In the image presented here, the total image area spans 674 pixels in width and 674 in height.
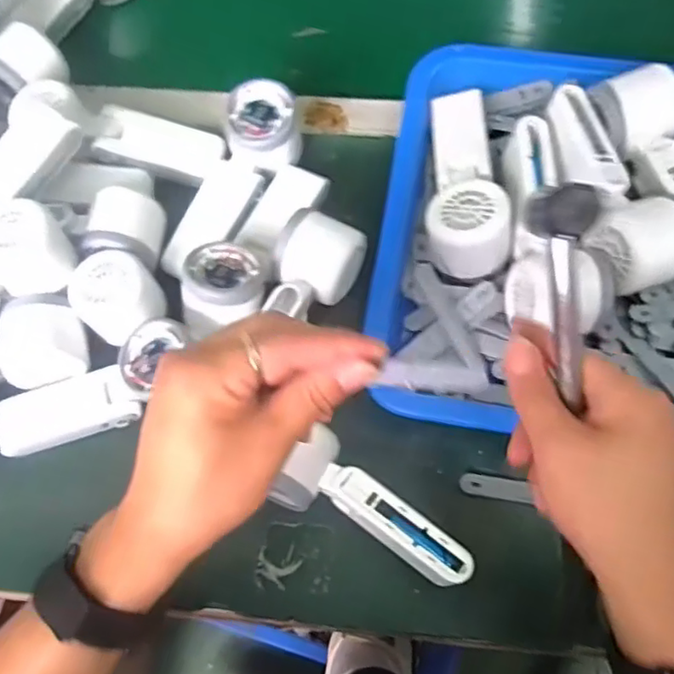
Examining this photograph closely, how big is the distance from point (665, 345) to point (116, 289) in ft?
1.299

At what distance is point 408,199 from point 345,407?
0.549ft

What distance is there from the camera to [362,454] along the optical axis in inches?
18.17

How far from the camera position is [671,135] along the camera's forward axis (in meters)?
0.497

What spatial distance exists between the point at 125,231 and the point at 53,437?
16.4 centimetres

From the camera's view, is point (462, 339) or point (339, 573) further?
point (462, 339)

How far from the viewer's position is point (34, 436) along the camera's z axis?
44.8 cm

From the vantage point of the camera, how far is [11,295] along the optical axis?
45.1cm

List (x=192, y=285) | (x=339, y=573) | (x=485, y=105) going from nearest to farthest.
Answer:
(x=339, y=573) → (x=192, y=285) → (x=485, y=105)

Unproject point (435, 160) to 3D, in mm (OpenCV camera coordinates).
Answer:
(75, -132, 519)

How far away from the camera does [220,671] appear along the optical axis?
3.495 feet

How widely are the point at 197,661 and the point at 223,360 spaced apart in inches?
39.93

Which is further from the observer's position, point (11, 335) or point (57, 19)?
point (57, 19)

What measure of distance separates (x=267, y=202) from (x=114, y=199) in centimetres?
11.8

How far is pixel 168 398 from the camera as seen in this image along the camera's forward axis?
27.2 cm

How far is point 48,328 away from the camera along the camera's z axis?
449 mm

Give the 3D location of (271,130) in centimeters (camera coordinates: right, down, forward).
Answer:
(-5.3, -15.7, 52.1)

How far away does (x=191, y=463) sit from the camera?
0.264 m

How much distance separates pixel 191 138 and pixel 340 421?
273 millimetres

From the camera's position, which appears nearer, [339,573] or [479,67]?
[339,573]

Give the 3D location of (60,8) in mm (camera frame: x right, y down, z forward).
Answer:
(-259, -299, 623)

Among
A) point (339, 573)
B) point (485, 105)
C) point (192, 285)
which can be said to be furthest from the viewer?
point (485, 105)

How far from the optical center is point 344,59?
63.9 centimetres
